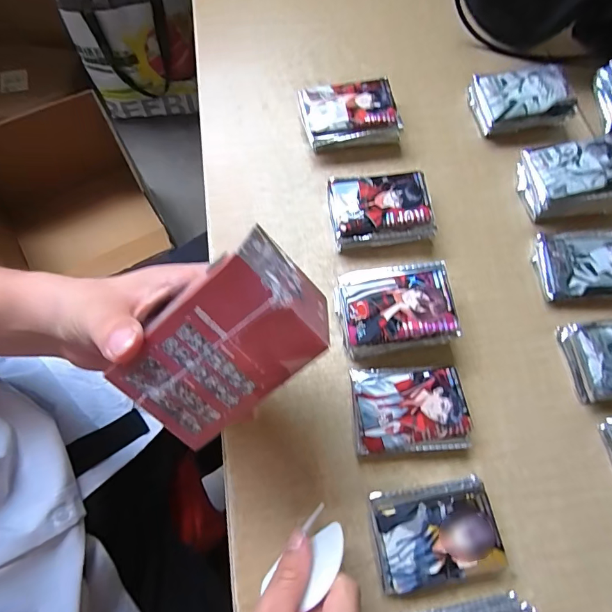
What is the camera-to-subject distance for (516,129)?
0.41m

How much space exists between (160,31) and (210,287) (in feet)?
3.08

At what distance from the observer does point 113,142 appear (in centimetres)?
81.8

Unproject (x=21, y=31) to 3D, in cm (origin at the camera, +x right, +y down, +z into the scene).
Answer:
(-66.8, -64.4, 93.9)

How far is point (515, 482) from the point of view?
32.2 cm

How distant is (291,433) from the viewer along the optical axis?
321 millimetres

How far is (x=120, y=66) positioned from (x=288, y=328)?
3.297 feet

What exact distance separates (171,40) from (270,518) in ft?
3.26

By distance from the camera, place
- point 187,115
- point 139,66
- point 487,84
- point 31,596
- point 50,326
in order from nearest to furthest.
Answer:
point 50,326
point 31,596
point 487,84
point 139,66
point 187,115

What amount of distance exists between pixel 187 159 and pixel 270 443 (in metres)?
0.99

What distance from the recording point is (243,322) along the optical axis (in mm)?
189

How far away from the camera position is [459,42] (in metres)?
0.44

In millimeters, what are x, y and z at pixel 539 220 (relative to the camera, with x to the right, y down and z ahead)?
(225, -82, 385)

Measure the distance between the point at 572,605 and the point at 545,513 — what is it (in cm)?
6.1

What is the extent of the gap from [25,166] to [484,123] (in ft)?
2.79

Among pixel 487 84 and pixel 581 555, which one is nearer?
pixel 581 555

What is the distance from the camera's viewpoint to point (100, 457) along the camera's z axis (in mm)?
397

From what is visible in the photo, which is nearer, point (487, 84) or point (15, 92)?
point (487, 84)

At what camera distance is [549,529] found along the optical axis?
31.3 cm

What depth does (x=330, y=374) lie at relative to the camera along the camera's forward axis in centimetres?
33.8

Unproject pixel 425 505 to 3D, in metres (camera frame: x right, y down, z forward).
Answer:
(0.089, 0.148, 0.298)

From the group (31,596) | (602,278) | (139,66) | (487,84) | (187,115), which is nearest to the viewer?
(31,596)
